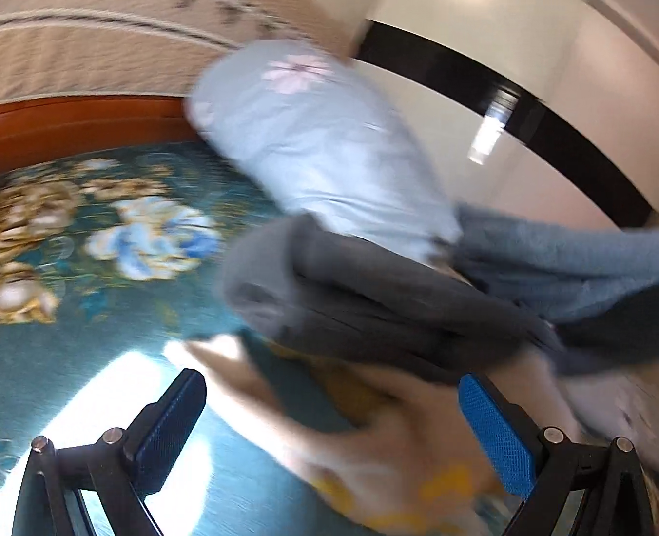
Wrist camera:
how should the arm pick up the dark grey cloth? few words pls pinch a fold, lift slowly
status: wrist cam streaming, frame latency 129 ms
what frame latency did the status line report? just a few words 129 ms
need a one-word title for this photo Laundry
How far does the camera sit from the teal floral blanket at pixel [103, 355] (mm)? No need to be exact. 199 mm
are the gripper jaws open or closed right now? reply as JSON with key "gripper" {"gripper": "open"}
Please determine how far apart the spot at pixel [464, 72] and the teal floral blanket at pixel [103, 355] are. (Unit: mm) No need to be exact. 1783 mm
